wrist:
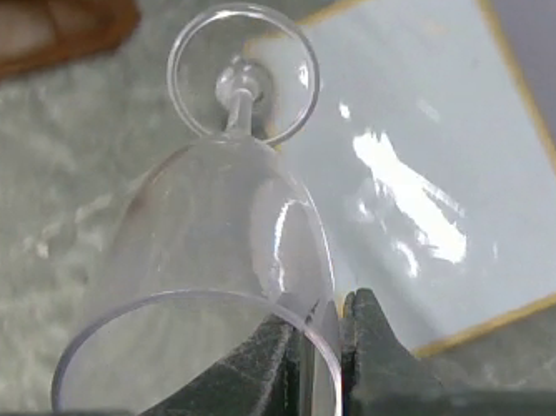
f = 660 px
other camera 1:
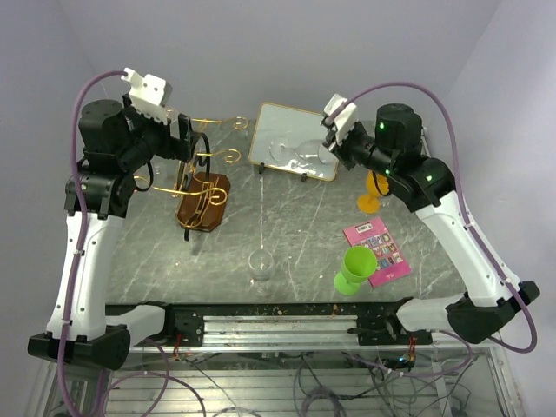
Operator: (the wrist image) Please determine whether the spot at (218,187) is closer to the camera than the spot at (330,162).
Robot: Yes
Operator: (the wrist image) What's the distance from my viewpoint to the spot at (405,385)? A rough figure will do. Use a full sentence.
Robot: The scene depth at the spot at (405,385) is 8 centimeters.
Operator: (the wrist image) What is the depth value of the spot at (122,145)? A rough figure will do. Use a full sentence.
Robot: The depth of the spot at (122,145) is 55 centimeters.
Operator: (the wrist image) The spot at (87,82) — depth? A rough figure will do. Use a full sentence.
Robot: The distance between the lens and the spot at (87,82) is 56 centimeters.
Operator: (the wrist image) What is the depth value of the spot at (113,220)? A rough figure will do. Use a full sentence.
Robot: The range from the camera to the spot at (113,220) is 53 centimeters.
